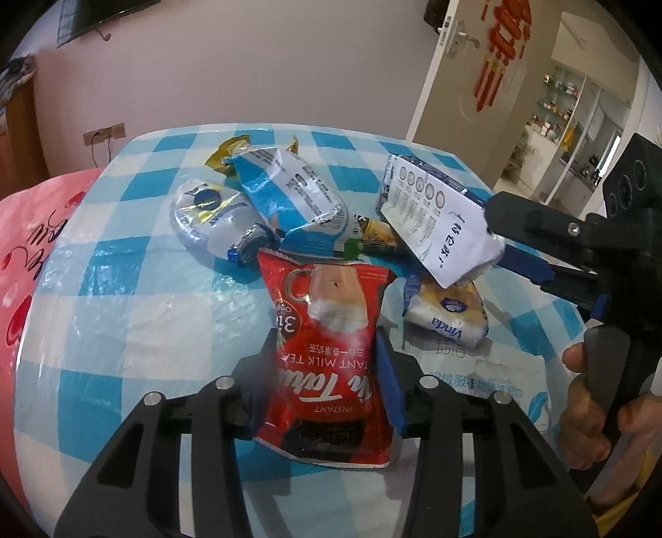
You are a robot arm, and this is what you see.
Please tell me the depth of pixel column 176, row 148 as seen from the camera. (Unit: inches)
around 10.2 inches

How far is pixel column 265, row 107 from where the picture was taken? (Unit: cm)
around 109.8 centimetres

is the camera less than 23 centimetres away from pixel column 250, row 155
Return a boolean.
true

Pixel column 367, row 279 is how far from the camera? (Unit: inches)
around 4.9 inches

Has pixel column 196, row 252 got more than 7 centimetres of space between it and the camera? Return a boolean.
true

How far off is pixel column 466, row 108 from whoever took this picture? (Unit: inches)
around 35.7 inches

